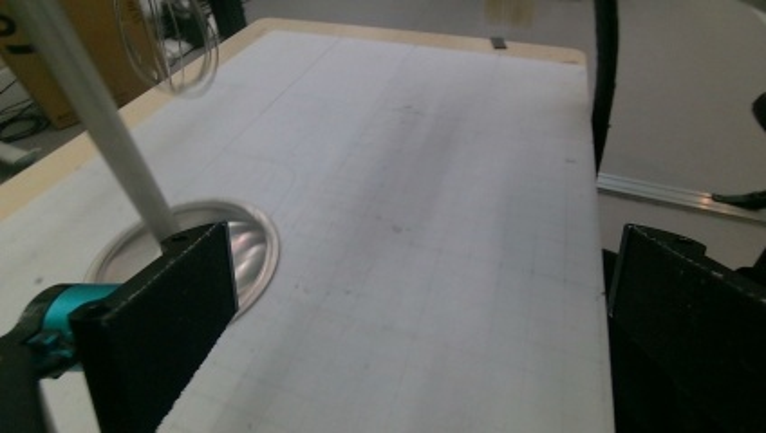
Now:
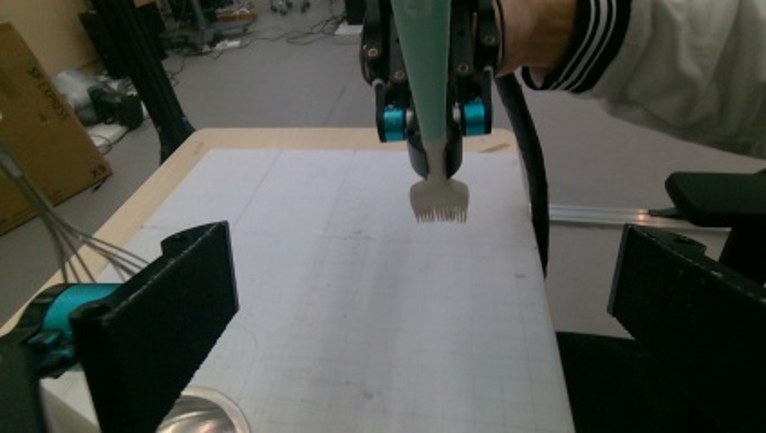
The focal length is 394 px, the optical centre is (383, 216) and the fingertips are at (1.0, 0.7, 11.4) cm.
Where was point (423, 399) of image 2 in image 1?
[452, 240]
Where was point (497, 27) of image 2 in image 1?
out of view
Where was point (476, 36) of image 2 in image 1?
out of view
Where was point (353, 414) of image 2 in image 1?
[379, 240]
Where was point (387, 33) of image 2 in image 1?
out of view
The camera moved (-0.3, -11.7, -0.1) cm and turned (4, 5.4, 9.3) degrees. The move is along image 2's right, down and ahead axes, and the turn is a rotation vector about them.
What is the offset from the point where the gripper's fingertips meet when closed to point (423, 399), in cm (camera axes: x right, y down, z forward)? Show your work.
Match in image 1: (452, 240)
Lens distortion: small
Without the rotation = (452, 240) rotated by (-4, -5.4, -9.3) degrees = (420, 259)
Parallax in y = 259 - 399 = -140 px
Pixels from centre = 259 - 216 = 43 px
Depth = (focal length * move down - pixels from centre * move ahead) / parallax = (394 * (-11.7) - 43 * (-0.1)) / (-140) = (-4609.8 - (-4.3)) / (-140) = -4605.5 / (-140) = 32.9 cm
Right of the camera: about 3.4 cm
Down from the camera: about 15.5 cm
Offset = (right, down, depth) - fingertips = (3.4, 15.5, 32.9) - (1.0, 0.7, 11.4) = (2.4, 14.8, 21.5) cm
Would the fingertips close on that exact spot? no
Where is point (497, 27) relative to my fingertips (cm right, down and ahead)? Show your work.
Match in image 1: out of view, so can't triangulate
Depth: about 20.1 cm
Right of the camera = (x - centre x) * depth / focal length = (497 - 383) * 20.1 / 394 = 5.8 cm
Down from the camera = (y - centre y) * depth / focal length = (27 - 216) * 20.1 / 394 = -9.6 cm
Offset = (right, down, depth) - fingertips = (5.8, -9.6, 20.1) - (1.0, 0.7, 11.4) = (4.8, -10.3, 8.7) cm
Would the fingertips close on that exact spot? no
